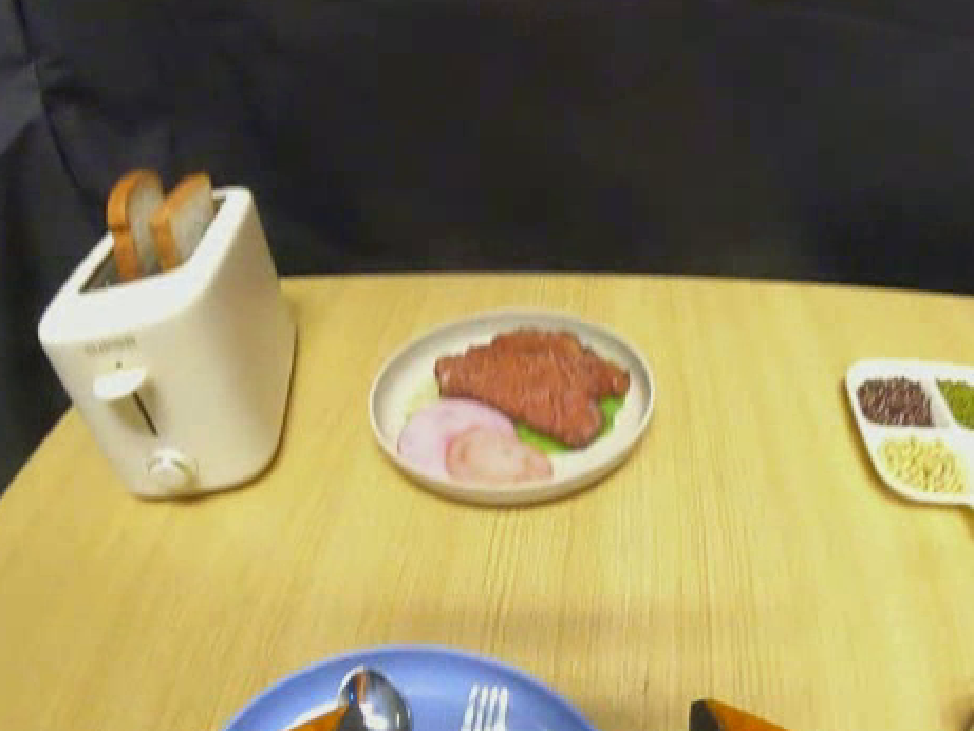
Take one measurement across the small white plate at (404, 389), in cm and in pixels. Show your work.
True size ≈ 21.1 cm
Edges: (368, 408), (651, 408)
Size in the image = 651 - 368 = 283 px
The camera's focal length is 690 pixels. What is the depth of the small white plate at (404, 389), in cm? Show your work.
Distance = focal length × true size / size in the image = 690 × 21.1 / 283 = 51.4 cm
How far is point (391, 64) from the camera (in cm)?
57.7
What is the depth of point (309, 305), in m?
0.72
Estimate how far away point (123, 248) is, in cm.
39.9
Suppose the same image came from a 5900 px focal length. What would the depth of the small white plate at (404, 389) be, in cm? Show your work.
Distance = focal length × true size / size in the image = 5900 × 21.1 / 283 = 439.9 cm
